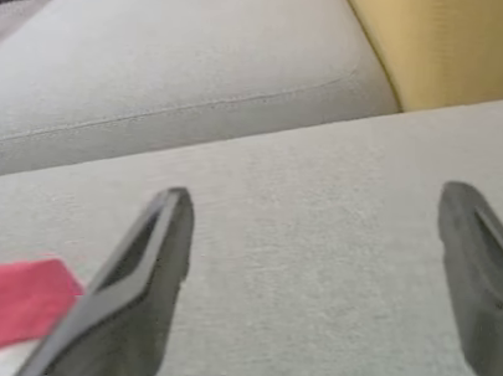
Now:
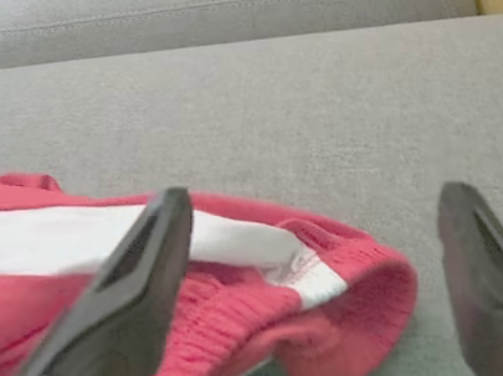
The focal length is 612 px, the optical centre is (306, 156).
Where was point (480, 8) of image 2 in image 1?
[399, 106]
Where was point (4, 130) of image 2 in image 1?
out of view
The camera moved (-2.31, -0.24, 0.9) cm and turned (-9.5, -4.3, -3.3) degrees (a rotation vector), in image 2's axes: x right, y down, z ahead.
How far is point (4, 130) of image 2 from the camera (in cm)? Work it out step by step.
Match in image 1: out of view, so can't triangulate
Depth by eye ~ 37.6 cm
